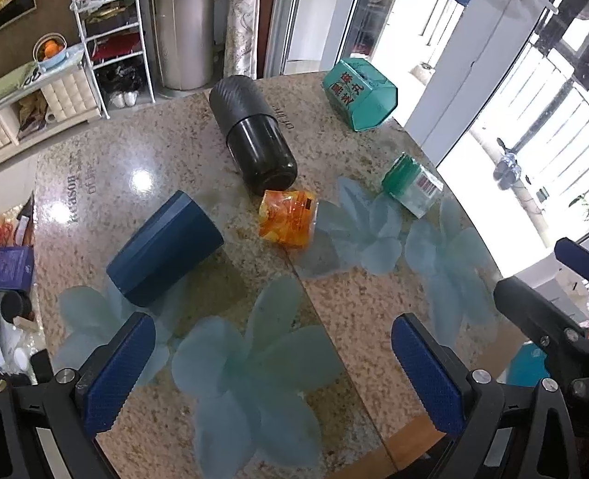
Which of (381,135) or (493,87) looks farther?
(493,87)

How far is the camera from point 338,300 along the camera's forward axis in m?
0.323

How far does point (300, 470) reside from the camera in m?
0.232

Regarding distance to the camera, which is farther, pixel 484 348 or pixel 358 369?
pixel 484 348

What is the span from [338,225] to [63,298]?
0.365 metres

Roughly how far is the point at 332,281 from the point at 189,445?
0.248 meters

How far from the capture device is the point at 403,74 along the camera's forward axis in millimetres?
2046

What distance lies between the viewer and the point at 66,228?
29.1 cm

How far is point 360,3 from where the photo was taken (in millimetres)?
756

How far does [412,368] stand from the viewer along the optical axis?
0.302 ft

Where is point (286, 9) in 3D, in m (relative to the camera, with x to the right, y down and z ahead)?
(-0.022, -1.252, 1.182)

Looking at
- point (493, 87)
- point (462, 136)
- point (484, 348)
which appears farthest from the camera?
point (462, 136)

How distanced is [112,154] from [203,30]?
4.249ft

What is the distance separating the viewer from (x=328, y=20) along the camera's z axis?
1353 millimetres

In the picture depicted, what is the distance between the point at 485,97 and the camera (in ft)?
1.770

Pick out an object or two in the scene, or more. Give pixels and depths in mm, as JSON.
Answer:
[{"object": "orange jar", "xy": [288, 216], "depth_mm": 289}, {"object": "black cylinder", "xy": [251, 135], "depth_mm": 320}, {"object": "teal hexagonal box", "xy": [360, 93], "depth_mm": 382}, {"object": "granite table", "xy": [173, 149], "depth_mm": 372}, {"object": "dark blue cup", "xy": [166, 248], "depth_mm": 249}, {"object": "green lid", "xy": [412, 184], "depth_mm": 355}]

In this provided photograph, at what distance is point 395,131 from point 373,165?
11.8 cm

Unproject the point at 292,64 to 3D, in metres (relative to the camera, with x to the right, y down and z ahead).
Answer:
(-0.001, -1.112, 1.563)
